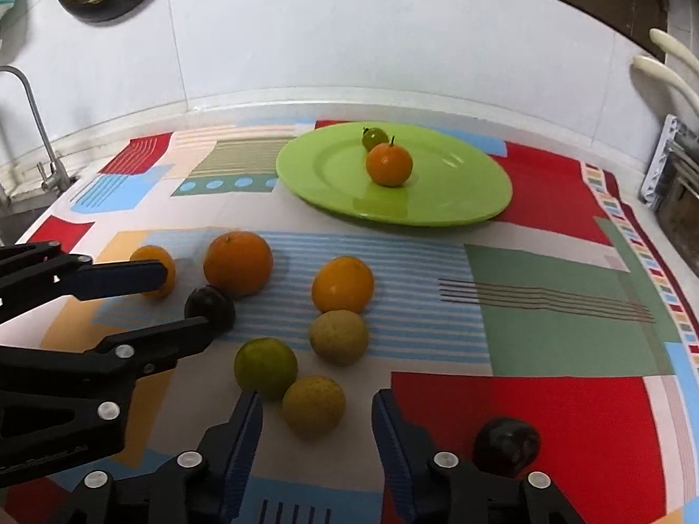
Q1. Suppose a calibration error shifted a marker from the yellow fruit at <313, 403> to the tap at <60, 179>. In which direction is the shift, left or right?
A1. left

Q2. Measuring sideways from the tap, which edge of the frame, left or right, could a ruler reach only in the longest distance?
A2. right

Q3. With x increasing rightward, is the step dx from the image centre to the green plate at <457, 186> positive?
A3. yes

